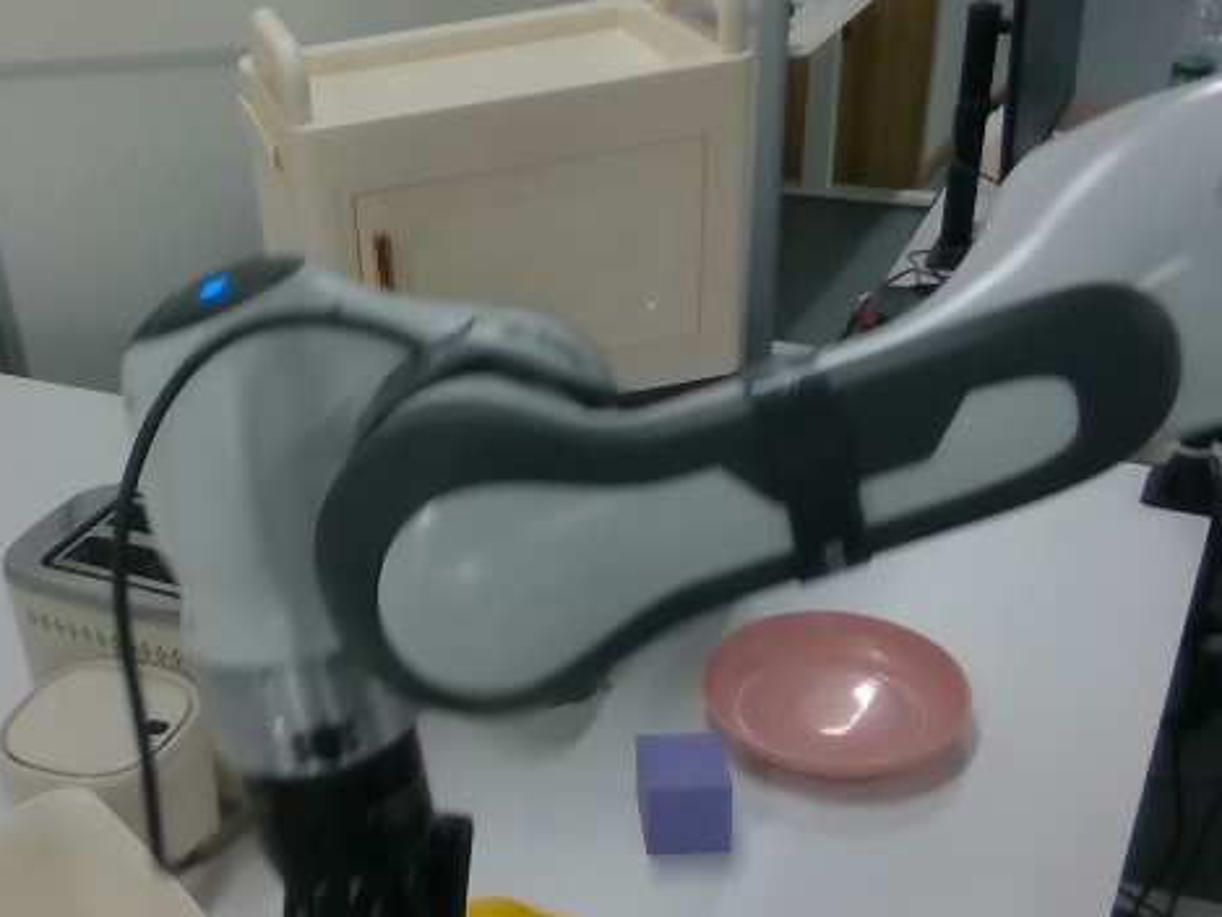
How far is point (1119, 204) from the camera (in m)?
0.480
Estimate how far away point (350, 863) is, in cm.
62.2
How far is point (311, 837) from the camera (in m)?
0.618
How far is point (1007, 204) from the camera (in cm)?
50.3
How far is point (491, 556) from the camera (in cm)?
46.0
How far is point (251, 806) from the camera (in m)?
0.635
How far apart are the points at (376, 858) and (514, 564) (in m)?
0.204
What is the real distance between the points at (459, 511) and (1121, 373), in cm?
19.7
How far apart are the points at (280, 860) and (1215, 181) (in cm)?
40.5
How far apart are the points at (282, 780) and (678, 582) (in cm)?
21.9
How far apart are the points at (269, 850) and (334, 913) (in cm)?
3.7
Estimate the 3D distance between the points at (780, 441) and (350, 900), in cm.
28.4
